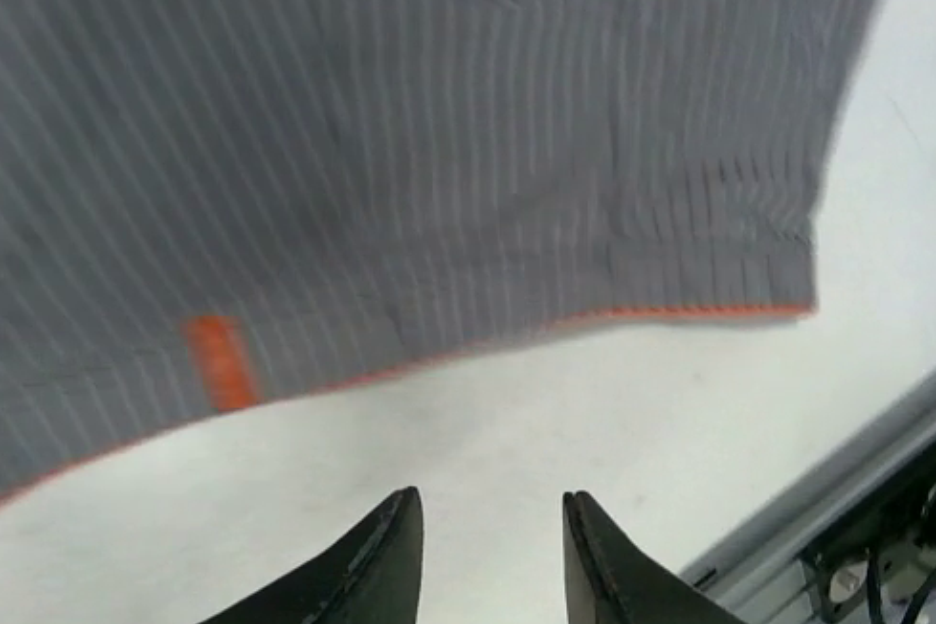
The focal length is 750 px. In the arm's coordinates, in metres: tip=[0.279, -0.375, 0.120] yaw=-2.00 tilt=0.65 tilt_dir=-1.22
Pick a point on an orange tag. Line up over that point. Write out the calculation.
Orange tag: pixel (215, 345)
Spot straight below the gripper: (354, 341)
Offset right in the image ≈ -0.040 m
Offset up in the image ≈ 0.006 m
Image right, in the arm's axes = (cos(yaw), sin(yaw)) = (cos(-2.00), sin(-2.00)) = (-0.416, -0.909)
Image up, in the arm's axes = (-sin(yaw), cos(yaw)) = (0.909, -0.416)
Move = offset right · image right + offset up · image up = -0.040 · (-0.416, -0.909) + 0.006 · (0.909, -0.416) = (0.022, 0.034) m
New position = tip + move = (0.279, -0.375) + (0.022, 0.034) = (0.301, -0.341) m
Distance to move = √(0.022² + 0.034²) = 0.040 m
Lined up before the move (within 0.02 m)? 0.040 ≥ 0.02, so no
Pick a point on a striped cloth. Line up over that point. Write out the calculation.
Striped cloth: pixel (368, 159)
Spot straight below the gripper: (354, 341)
Offset right in the image ≈ 0.008 m
Offset up in the image ≈ 0.053 m
Image right, in the arm's axes = (cos(yaw), sin(yaw)) = (cos(-2.00), sin(-2.00)) = (-0.416, -0.909)
Image up, in the arm's axes = (-sin(yaw), cos(yaw)) = (0.909, -0.416)
Move = offset right · image right + offset up · image up = 0.008 · (-0.416, -0.909) + 0.053 · (0.909, -0.416) = (0.045, -0.029) m
New position = tip + move = (0.279, -0.375) + (0.045, -0.029) = (0.324, -0.404) m
Distance to move = √(0.045² + (-0.029)²) = 0.054 m
Lined up before the move (within 0.02 m)? 0.054 ≥ 0.02, so no
